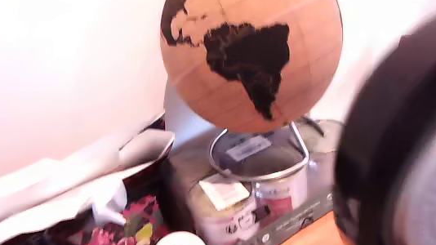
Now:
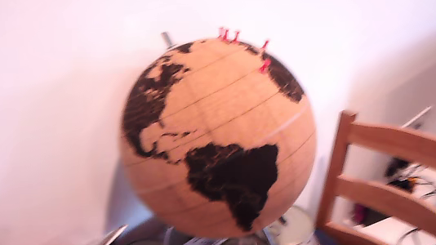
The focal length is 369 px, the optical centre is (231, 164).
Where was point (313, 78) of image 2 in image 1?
[371, 1]
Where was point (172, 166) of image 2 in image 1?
[194, 49]
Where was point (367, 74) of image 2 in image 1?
out of view
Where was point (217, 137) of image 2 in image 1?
[230, 17]
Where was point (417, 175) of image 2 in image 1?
out of view
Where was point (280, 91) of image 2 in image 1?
out of view
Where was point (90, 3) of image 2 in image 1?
out of view
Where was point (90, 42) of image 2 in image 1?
out of view
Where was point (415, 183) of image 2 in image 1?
out of view
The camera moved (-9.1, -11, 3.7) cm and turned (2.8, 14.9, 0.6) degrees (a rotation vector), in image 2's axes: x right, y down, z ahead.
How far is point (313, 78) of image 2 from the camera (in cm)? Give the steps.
In image 1: (371, 1)
Lens distortion: small
Corrected for the turn = (371, 1) rotated by (-2.8, -14.9, -0.6) degrees = (266, 30)
Disparity in y = 30 − 78 = -48 px
Pixels from centre = 30 − 164 = -134 px
Depth = (focal length × move down − pixels from centre × move ahead) / disparity = (369 × (-11) − (-134) × 3.7) / (-48) = (-4059 − (-495.8)) / (-48) = -3563.2 / (-48) = 74.2 cm
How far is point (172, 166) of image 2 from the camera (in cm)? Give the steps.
In image 1: (194, 49)
Lens distortion: small
Corrected for the turn = (194, 49) rotated by (-2.8, -14.9, -0.6) degrees = (92, 63)
Disparity in y = 63 − 166 = -103 px
Pixels from centre = 63 − 164 = -101 px
Depth = (focal length × move down − pixels from centre × move ahead) / disparity = (369 × (-11) − (-101) × 3.7) / (-103) = (-4059 − (-373.7)) / (-103) = -3685.3 / (-103) = 35.8 cm
